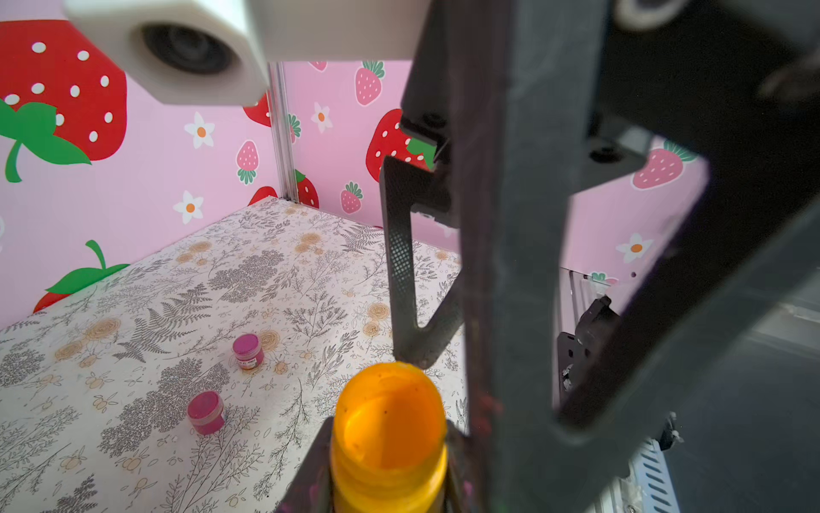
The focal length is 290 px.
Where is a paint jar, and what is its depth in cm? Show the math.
Position in the image: (206, 408)
Edges: (199, 394), (215, 431)
Size in pixels = sqrt((215 - 199)^2 + (431 - 394)^2) = 40 px
Real size ≈ 4.3 cm
Depth = focal length * real size / size in pixels = 290 * 4.3 / 40 = 31.2 cm
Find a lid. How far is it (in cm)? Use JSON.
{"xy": [246, 344], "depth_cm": 38.1}
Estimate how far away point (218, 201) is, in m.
0.656
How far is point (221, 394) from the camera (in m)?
0.361
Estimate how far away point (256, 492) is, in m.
0.287
